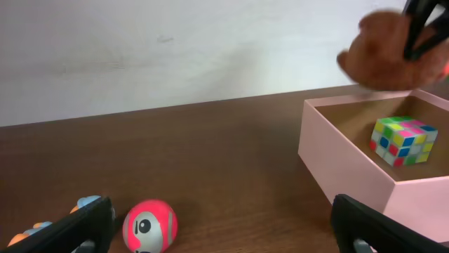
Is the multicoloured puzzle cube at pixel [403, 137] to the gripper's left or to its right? right
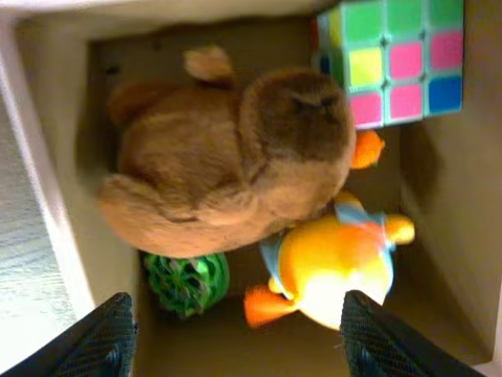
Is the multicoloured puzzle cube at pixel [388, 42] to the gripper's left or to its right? right
